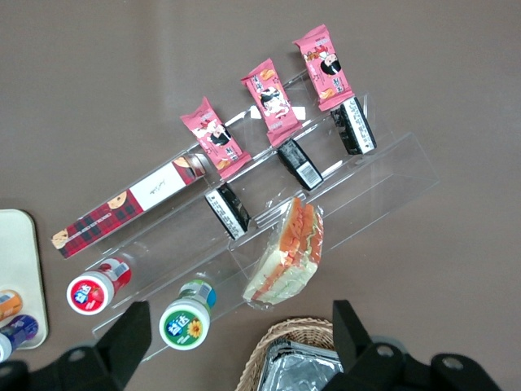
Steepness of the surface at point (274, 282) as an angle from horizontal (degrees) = 47°
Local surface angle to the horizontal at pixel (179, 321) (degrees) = 9°
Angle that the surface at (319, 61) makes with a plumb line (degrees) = 87°
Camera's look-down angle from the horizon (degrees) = 84°
